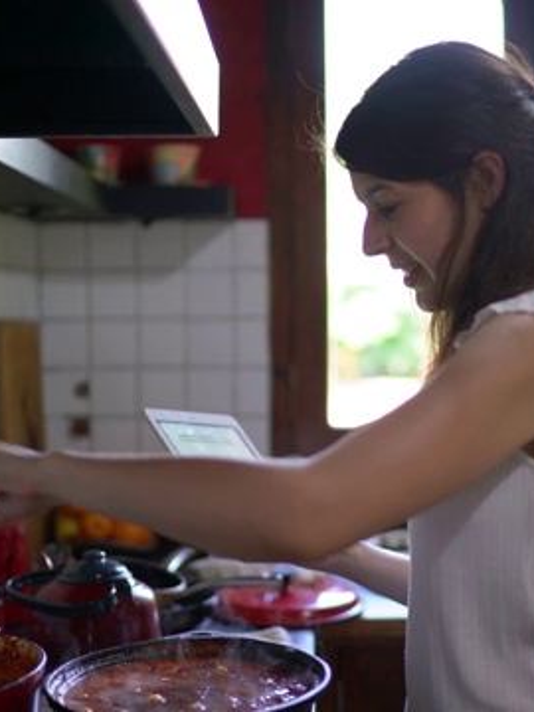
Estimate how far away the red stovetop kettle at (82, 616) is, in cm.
141.7
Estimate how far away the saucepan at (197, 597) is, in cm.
178.5
